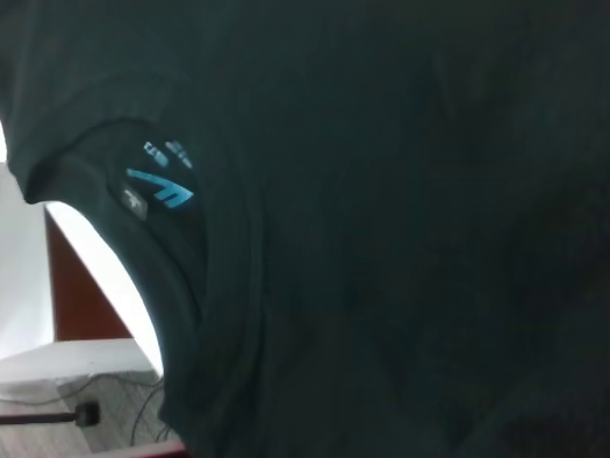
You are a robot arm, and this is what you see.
**How far is pixel 109,424 away from pixel 317,145?
A) 2441 mm
B) 1236 mm**
B

**What margin of depth does pixel 109,424 have over pixel 360,62?
A) 1105 mm
B) 2083 mm
C) 586 mm
D) 311 mm**
A

**What is the depth value of pixel 386,148?
A) 140 mm
B) 281 mm
C) 70 mm**
B

**how far away is pixel 313,116 from pixel 360,62
A) 19 mm
B) 31 mm**
B

